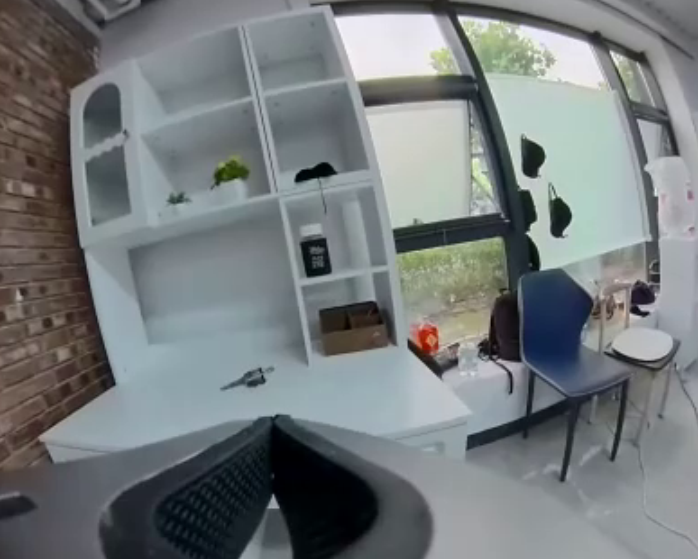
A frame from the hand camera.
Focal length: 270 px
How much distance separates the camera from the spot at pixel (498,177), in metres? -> Maybe 1.50 metres.
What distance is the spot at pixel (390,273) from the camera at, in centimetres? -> It's 78 centimetres away.
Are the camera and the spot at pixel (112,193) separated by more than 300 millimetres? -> yes
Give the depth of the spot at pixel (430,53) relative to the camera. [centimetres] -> The spot at pixel (430,53) sits about 143 centimetres away.
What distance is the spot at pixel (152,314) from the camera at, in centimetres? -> It's roughly 97 centimetres from the lens.
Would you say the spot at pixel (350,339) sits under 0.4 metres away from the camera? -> no
